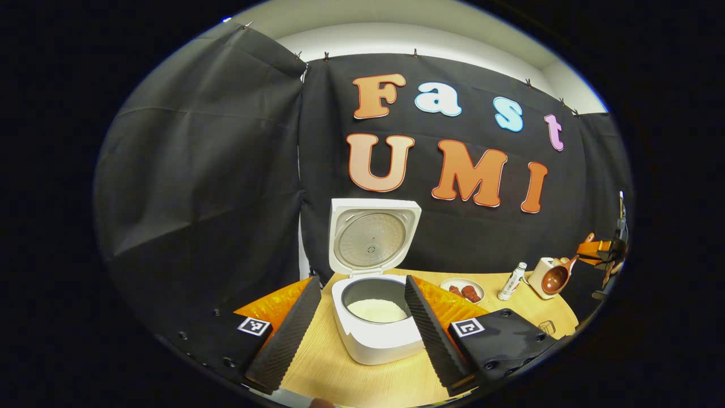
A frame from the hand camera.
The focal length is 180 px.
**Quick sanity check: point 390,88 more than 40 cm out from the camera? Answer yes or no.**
yes

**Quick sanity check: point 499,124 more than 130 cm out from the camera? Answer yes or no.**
no

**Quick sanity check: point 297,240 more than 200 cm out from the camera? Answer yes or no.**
no

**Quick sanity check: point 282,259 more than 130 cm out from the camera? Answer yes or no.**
no

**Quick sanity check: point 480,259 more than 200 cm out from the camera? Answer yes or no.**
no

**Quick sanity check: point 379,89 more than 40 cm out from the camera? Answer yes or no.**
yes

